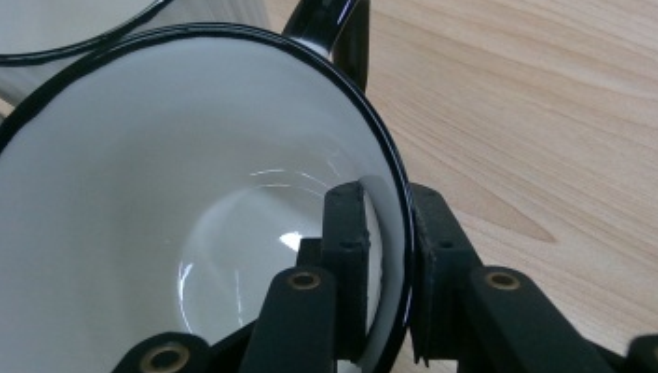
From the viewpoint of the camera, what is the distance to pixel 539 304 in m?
0.061

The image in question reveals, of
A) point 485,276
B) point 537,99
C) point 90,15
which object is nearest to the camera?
point 485,276

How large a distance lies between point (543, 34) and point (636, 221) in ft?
0.309

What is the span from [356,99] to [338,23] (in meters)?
0.048

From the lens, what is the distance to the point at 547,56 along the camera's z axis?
0.184m

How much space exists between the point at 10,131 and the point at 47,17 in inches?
3.19

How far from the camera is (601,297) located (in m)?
0.150

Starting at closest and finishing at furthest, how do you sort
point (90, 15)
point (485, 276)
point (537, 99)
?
point (485, 276)
point (90, 15)
point (537, 99)

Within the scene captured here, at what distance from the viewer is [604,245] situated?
6.14 inches

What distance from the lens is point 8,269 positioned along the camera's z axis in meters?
0.070

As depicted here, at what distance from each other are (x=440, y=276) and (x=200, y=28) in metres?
0.067

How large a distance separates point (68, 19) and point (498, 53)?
0.176 metres

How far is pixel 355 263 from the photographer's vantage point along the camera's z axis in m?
0.075

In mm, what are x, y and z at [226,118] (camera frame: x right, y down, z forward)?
(-22, -15, 90)

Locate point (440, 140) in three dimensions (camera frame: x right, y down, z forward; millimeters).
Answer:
(49, -20, 176)

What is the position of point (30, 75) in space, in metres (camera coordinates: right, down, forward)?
(-0.064, -0.024, 0.089)

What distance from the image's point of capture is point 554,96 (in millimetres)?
177

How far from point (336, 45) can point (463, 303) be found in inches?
2.50

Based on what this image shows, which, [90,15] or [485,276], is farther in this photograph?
[90,15]

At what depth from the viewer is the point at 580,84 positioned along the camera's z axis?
0.178 meters

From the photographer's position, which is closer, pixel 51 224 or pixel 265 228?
pixel 51 224

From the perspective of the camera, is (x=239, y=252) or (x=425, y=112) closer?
(x=239, y=252)

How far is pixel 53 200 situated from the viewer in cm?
7.6
